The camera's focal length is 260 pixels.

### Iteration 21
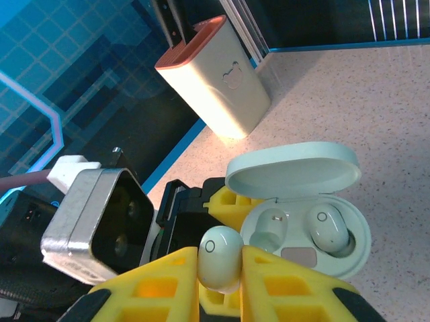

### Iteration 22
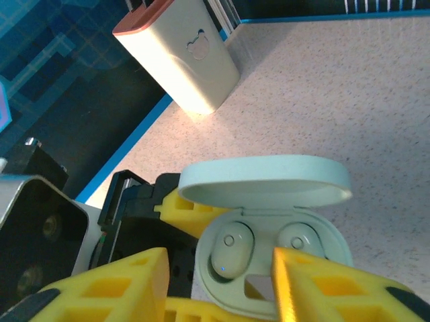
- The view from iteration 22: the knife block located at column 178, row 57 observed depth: 17.0 inches.
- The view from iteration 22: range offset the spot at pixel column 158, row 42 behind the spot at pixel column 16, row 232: 12.7 inches.
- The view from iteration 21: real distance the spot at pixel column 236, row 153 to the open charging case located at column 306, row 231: 16.7 inches.
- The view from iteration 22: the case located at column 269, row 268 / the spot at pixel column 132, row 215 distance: 2.8 inches.
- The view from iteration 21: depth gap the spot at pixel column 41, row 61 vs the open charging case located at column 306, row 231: 15.0 inches.
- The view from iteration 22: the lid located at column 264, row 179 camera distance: 3.0 inches.
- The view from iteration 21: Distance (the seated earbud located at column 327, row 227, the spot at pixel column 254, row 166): 1.6 inches.
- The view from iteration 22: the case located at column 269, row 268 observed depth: 3.8 inches.
